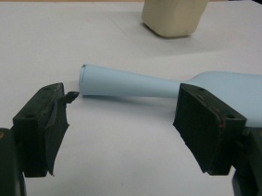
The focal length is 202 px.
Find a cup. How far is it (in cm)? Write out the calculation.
Pixel: (173, 16)
Endpoints: (141, 18), (200, 18)
Apparent size = 200 − 141 = 59 px
Real size ≈ 9.6 cm
Distance from the camera = focal length × real size / apparent size = 202 × 9.6 / 59 = 32.9 cm
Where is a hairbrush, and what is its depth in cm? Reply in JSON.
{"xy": [225, 92], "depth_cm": 18.8}
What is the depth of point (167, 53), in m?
0.30
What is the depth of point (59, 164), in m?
0.15
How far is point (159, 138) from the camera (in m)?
0.18
